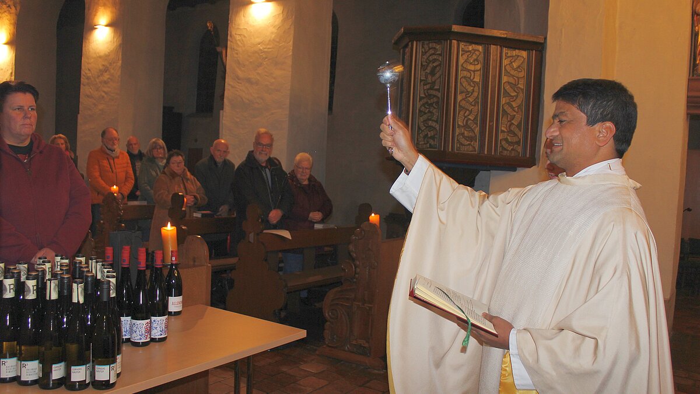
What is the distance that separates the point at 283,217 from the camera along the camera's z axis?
552cm

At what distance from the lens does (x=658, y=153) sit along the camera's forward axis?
5.09 metres

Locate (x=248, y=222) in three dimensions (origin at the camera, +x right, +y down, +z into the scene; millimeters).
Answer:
(-849, 214, 4660)

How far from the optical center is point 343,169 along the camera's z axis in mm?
10930

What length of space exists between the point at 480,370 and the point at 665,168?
3903 mm

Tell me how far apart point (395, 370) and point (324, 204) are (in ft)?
12.2

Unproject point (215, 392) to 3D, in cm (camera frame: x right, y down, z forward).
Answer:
(-86, 126, 359)

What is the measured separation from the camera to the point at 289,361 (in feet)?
14.0

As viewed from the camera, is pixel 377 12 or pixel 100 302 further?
pixel 377 12

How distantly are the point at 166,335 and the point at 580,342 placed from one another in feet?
5.04

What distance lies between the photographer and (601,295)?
1.66 meters

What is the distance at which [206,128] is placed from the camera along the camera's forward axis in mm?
14219

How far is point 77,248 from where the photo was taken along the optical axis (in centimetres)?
309

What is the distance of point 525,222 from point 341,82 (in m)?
9.11

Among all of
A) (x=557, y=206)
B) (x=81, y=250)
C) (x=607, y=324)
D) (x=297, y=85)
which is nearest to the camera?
(x=607, y=324)

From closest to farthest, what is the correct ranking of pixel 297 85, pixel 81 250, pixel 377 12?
pixel 81 250, pixel 297 85, pixel 377 12

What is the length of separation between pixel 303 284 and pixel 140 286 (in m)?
2.56

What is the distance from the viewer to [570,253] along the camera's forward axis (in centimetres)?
186

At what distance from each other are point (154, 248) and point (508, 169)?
322cm

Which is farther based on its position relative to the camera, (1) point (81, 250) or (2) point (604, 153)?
(1) point (81, 250)

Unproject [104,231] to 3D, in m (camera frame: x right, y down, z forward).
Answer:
(-2.29, 0.32, 5.21)

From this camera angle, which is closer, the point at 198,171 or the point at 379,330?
the point at 379,330

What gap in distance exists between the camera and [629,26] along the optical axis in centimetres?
493
